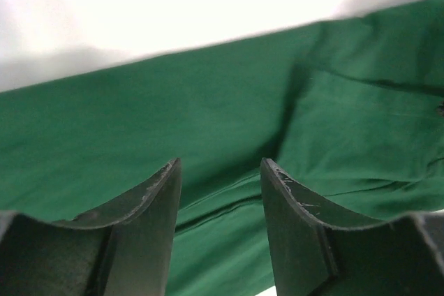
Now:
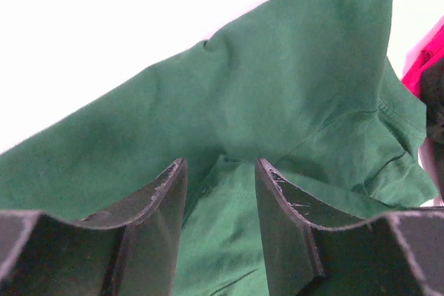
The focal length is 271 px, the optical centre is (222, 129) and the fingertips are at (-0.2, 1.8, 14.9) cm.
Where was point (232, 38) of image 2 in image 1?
[379, 20]
